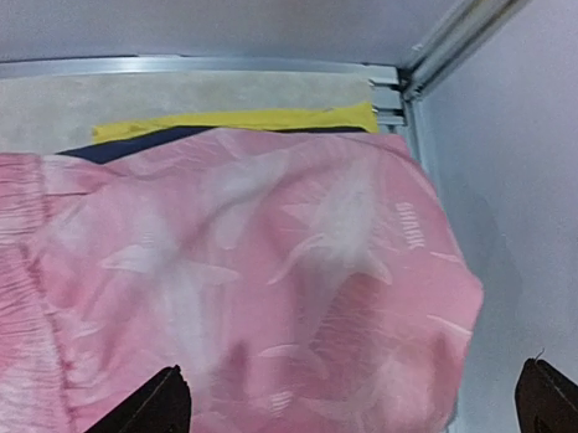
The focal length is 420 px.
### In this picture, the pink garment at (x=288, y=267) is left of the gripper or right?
left

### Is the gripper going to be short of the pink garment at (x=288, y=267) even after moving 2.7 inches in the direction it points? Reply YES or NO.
YES

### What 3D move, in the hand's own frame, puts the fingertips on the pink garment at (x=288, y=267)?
1.2 inches left, then 1.5 inches down, then 4.1 inches forward

